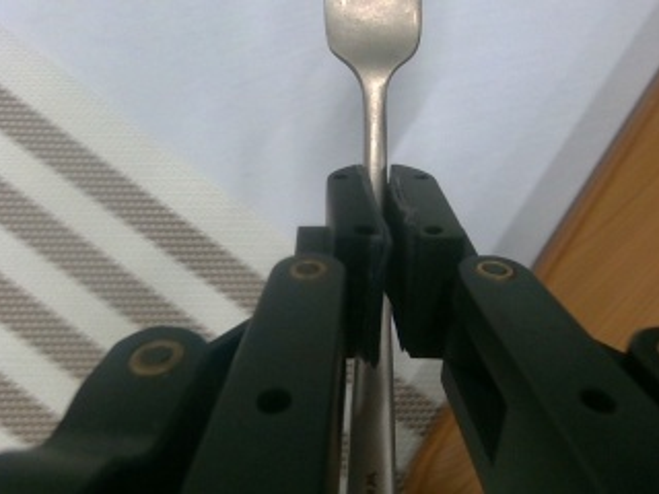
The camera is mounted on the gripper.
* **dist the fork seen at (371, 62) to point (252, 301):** 0.076 m
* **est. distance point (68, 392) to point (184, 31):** 0.117 m
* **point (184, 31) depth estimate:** 0.147 m
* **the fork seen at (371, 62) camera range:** 0.107 m
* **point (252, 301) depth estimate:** 0.138 m
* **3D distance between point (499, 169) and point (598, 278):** 0.047 m
